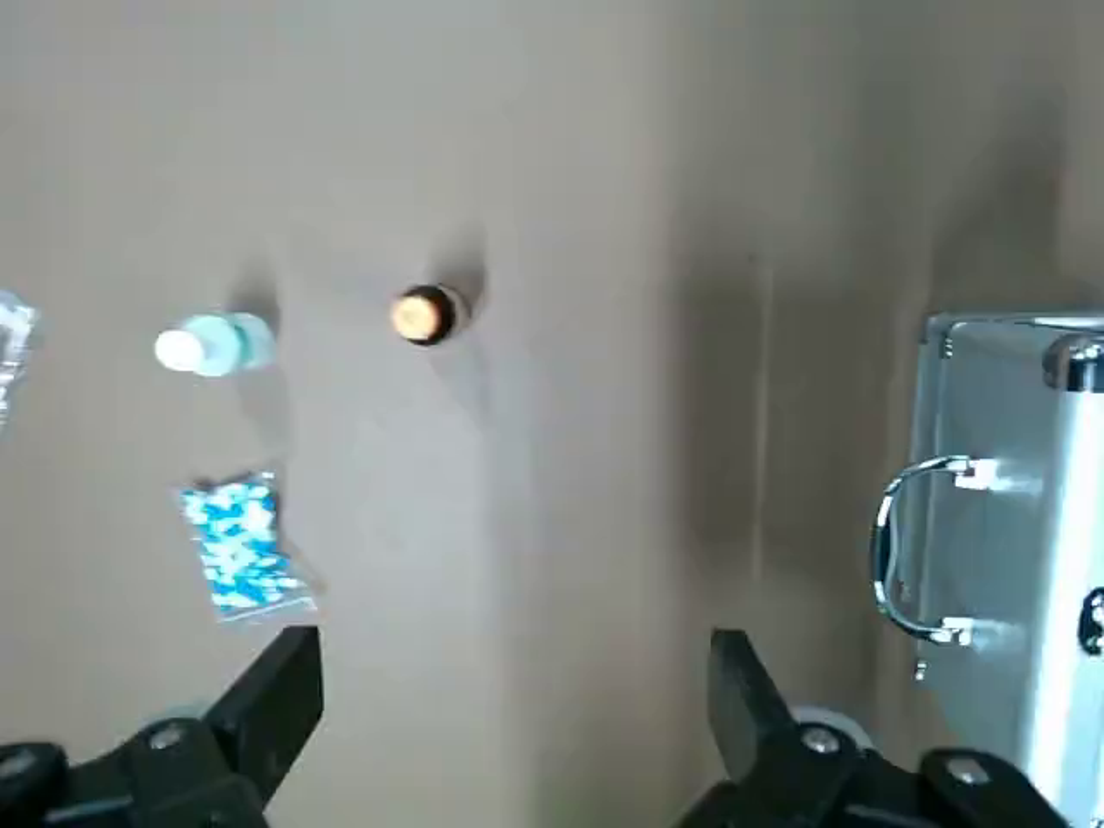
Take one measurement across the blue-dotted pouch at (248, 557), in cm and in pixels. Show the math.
Physical span ≈ 12.6 cm
Edge pixels: (225, 482), (265, 612)
Span in pixels = √((265 − 225)² + (612 − 482)²) = 136 px
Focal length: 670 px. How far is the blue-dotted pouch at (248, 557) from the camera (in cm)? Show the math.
Distance from the camera = focal length × physical span ÷ span in pixels = 670 × 12.6 ÷ 136 = 62.1 cm
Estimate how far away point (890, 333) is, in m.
0.544
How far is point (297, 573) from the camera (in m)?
0.601
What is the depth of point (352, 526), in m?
0.592
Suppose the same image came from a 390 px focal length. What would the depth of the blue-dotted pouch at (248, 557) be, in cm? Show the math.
Distance from the camera = focal length × physical span ÷ span in pixels = 390 × 12.6 ÷ 136 = 36.1 cm
